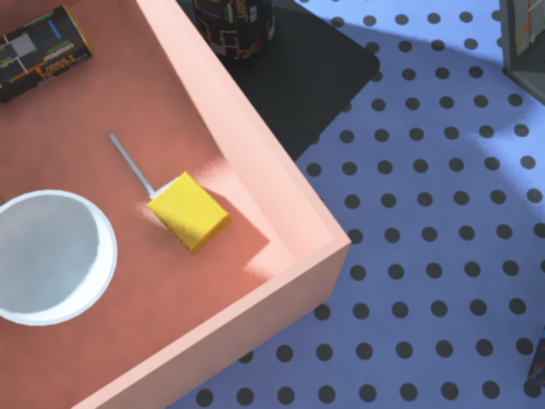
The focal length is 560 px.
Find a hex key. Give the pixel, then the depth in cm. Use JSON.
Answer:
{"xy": [136, 168], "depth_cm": 50.2}

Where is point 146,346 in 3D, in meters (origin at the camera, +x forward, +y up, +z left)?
(0.454, -0.116, 0.103)

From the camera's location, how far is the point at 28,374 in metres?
0.448

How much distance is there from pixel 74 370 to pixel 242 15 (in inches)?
12.97

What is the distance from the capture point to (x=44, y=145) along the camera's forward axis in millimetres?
519

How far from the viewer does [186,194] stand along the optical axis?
0.475 metres

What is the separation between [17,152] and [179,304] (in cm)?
21.4

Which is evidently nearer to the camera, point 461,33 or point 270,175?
point 270,175

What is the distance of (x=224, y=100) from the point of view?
0.369 meters

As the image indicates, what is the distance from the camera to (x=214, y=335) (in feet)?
0.993

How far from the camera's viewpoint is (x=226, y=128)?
1.375ft

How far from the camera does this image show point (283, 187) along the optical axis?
0.353 metres

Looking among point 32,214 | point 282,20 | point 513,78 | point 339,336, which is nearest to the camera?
point 32,214

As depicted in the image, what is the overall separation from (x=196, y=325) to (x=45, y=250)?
147 mm

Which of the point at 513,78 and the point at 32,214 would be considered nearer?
the point at 32,214

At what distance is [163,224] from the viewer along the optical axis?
48.1 cm

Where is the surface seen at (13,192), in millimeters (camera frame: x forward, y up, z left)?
(504, 11, 235)

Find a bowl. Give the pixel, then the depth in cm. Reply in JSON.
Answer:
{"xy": [53, 256], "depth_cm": 36.1}

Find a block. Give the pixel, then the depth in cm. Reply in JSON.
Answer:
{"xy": [190, 213], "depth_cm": 46.9}

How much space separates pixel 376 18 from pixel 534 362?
1.157ft
